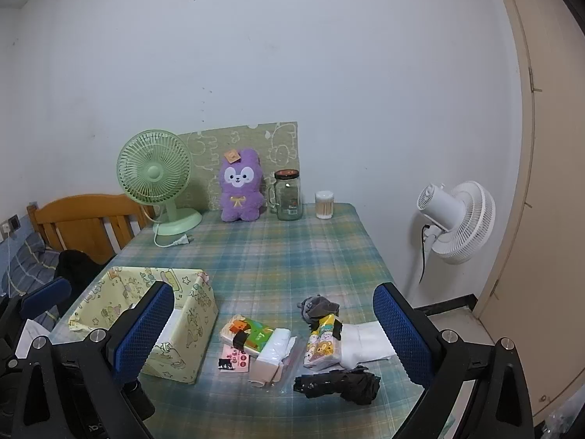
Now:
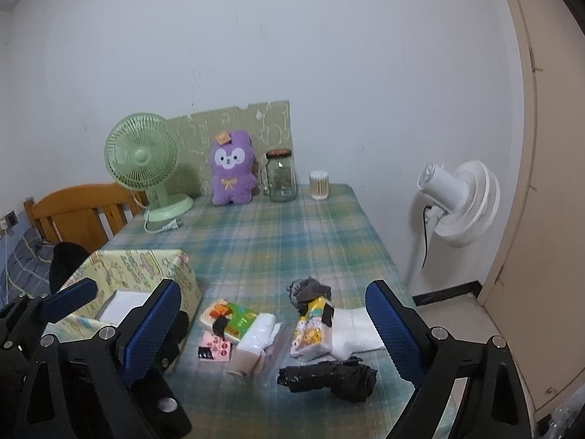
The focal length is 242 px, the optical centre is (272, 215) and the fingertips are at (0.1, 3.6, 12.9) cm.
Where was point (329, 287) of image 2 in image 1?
[338, 305]
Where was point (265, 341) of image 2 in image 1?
[282, 354]
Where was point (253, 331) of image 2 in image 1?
[271, 345]
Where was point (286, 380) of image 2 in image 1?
[302, 387]
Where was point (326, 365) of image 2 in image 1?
[337, 373]
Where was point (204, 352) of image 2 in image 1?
[224, 364]
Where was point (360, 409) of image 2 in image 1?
[366, 411]
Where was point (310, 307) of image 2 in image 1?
[321, 323]
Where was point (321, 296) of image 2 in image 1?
[331, 313]
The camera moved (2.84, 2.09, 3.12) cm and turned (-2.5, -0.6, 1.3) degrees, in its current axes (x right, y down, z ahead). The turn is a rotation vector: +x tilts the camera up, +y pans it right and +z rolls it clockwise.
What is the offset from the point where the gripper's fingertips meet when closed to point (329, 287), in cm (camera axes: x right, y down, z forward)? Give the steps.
Same point in image 1: (338, 305)
Lens distortion: too large to triangulate
Depth by eye ≈ 31.1 cm
Right of the camera ≈ 7.7 cm
Down from the camera ≈ 9.7 cm
Offset = (right, down, depth) − fingertips = (7.7, 9.7, 31.1) − (0.1, 3.6, 12.9) = (7.6, 6.1, 18.2) cm
Is that point where the fingertips would close? no
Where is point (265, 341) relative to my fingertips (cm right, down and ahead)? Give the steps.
Same point in image 1: (282, 354)
Lens distortion: too large to triangulate
Depth by eye ≈ 25.4 cm
Right of the camera ≈ -0.9 cm
Down from the camera ≈ 14.7 cm
Offset = (right, down, depth) − fingertips = (-0.9, 14.7, 25.4) − (0.1, 3.6, 12.9) = (-1.0, 11.1, 12.5) cm
Is that point where the fingertips would close? no
